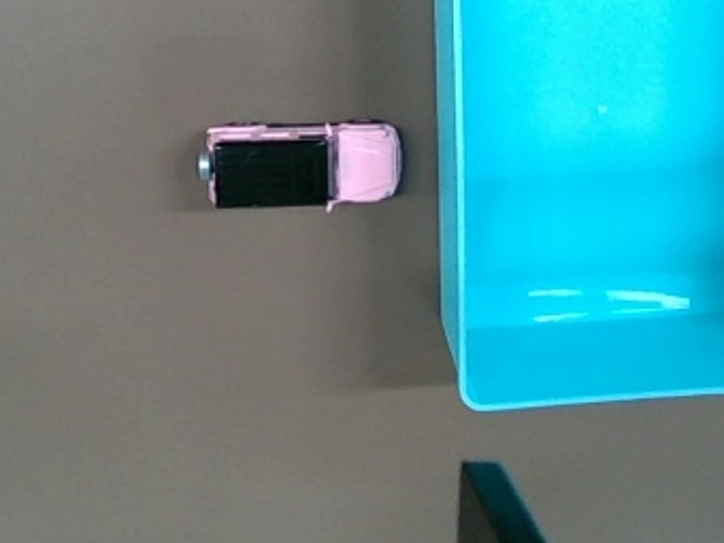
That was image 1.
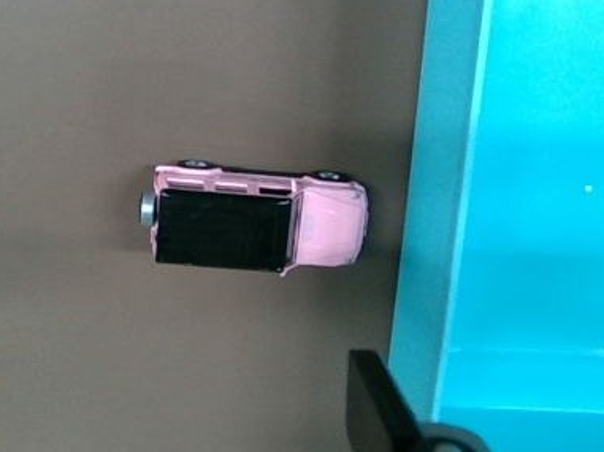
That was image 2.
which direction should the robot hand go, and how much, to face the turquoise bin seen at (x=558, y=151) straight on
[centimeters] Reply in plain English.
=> For the TCP to aim directly at the turquoise bin seen at (x=558, y=151), the required in-plane correction is 22.1 centimetres right and 2.7 centimetres up.
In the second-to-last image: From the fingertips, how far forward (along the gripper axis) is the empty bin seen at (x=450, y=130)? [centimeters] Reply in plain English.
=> Moving straight along its axis, the tool tip reaches the level of the empty bin seen at (x=450, y=130) after 33.0 centimetres.
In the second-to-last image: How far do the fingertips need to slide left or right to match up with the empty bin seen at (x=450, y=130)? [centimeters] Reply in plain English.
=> The left/right displacement of the empty bin seen at (x=450, y=130) relative to the tool tip is 11.4 centimetres right.
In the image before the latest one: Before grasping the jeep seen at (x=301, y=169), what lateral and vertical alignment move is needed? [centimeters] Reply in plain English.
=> The alignment correction needed for the jeep seen at (x=301, y=169) in the gripper's frame is 2.7 centimetres right and 2.3 centimetres up.
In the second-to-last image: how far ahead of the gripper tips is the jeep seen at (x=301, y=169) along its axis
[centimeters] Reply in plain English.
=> Along the gripper's pointing direction, the jeep seen at (x=301, y=169) lies ahead of the fingertips by 35.8 centimetres.
